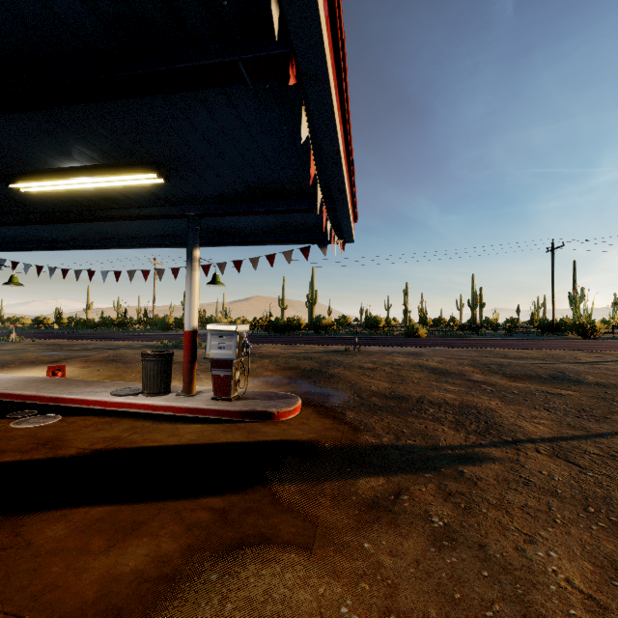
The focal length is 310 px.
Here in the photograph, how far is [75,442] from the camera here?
4.52 metres

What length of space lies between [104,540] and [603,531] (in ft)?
14.3

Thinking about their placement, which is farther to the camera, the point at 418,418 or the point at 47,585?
the point at 418,418

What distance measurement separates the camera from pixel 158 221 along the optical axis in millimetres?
7941

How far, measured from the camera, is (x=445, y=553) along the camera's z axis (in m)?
2.53

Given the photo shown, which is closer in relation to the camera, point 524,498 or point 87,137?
point 524,498

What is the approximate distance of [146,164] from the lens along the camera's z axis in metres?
4.90

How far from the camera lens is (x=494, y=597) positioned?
213 centimetres

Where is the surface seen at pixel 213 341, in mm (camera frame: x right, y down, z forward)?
(-1926, 655, 6258)

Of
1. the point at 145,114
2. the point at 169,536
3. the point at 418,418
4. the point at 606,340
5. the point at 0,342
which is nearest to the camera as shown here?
the point at 169,536

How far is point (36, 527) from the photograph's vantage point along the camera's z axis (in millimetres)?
2760

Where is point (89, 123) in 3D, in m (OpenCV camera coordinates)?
(-2.79, -2.36, 3.92)

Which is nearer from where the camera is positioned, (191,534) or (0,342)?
(191,534)

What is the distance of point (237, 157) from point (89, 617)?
5.05 m

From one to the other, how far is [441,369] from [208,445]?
8.15m

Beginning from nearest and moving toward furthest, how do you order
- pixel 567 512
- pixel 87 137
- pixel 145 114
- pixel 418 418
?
pixel 567 512, pixel 145 114, pixel 87 137, pixel 418 418

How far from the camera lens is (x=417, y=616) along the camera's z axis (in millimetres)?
2008

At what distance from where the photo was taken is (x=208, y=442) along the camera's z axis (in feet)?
15.1

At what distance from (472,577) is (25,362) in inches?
578

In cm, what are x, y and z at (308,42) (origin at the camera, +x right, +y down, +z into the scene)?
(0, -205, 238)

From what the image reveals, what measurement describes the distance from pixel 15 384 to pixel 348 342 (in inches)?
572

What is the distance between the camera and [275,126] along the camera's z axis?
12.9ft

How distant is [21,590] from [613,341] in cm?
2910
